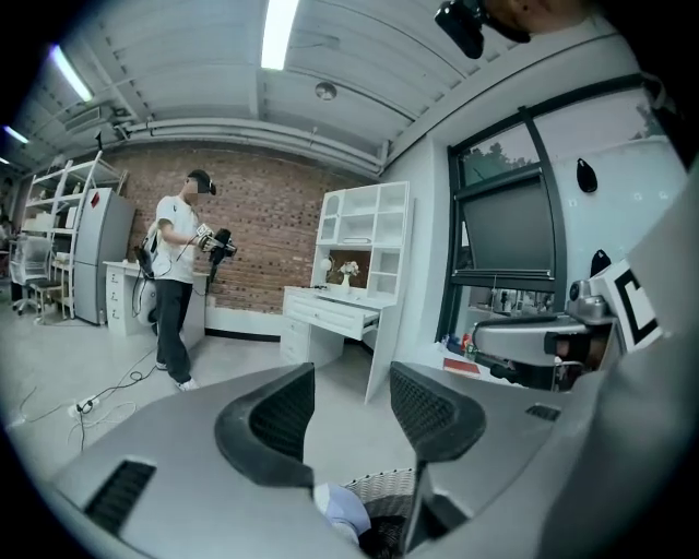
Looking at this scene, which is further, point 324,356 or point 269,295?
point 269,295

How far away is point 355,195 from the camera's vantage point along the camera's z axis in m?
1.72

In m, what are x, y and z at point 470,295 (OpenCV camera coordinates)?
(1.129, 0.121, 1.377)

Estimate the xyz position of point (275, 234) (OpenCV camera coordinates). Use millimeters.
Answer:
(-918, -589, 1862)

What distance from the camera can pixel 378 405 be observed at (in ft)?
3.46

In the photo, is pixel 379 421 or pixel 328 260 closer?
pixel 379 421

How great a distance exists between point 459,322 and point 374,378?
1.00 meters

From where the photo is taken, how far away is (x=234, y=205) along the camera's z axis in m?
1.64

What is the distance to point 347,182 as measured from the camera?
7.117 ft

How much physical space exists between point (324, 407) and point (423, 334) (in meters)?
0.99

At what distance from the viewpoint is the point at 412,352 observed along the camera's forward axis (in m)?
1.35

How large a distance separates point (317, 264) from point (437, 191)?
1.45 metres

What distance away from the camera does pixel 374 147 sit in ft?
6.55

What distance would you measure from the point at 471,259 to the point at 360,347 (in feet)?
5.52

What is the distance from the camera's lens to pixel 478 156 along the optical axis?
120.1cm

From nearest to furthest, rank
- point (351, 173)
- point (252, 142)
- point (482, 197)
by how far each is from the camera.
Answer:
point (482, 197), point (252, 142), point (351, 173)

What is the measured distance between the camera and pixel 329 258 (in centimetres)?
195.9
